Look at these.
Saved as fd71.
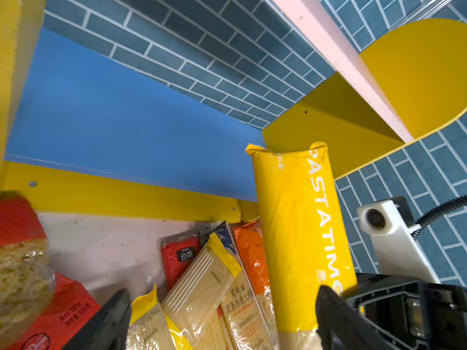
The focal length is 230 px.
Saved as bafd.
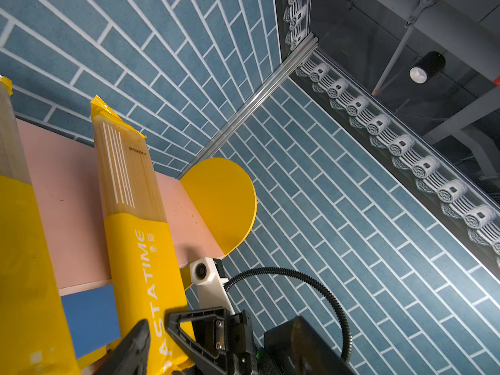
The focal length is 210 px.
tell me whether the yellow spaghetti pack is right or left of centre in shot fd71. right
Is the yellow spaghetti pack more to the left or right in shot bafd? left
